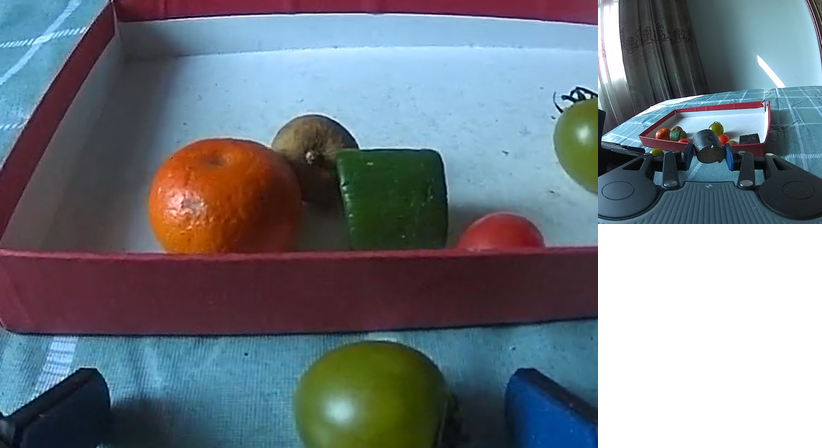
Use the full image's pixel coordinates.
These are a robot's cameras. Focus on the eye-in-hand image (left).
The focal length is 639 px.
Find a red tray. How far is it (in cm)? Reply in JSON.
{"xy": [413, 281], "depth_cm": 15.4}
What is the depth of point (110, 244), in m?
0.203
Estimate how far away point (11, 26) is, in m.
0.361
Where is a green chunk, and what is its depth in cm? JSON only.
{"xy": [396, 200], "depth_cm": 17.5}
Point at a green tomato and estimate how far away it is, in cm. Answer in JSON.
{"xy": [370, 417], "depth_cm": 12.2}
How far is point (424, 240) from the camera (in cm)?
17.4
